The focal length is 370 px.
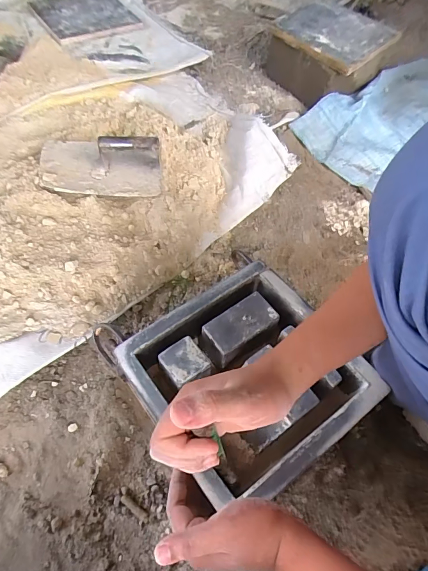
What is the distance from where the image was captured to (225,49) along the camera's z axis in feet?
3.41

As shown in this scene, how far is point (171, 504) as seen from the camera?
35.4cm

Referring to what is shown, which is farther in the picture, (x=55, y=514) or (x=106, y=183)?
(x=106, y=183)

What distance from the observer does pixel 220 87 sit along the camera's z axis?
95.4 centimetres

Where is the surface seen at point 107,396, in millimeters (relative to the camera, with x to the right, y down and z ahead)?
(-155, 162, 524)

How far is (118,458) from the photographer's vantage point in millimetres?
482

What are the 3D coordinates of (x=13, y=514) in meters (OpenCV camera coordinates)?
(-0.253, 0.289, 0.446)

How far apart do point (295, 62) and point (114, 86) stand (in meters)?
0.43

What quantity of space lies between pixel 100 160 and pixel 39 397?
438mm

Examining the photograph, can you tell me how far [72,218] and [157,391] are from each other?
0.39 meters

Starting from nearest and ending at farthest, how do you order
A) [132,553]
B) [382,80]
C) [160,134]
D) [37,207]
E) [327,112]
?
[132,553]
[37,207]
[160,134]
[327,112]
[382,80]

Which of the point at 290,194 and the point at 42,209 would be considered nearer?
the point at 42,209

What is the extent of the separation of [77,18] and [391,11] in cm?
104.4

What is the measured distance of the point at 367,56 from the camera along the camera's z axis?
2.937 feet

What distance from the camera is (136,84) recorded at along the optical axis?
34.79 inches

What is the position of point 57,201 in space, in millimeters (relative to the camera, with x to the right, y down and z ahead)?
(-280, -150, 662)

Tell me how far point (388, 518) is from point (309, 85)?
90.3cm

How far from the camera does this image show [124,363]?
438 mm

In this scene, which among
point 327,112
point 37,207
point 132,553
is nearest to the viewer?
point 132,553

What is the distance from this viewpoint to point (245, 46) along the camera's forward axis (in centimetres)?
107.2

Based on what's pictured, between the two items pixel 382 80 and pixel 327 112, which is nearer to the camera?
pixel 327 112

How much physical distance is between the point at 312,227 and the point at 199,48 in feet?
1.92

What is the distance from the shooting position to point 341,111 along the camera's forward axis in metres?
0.89
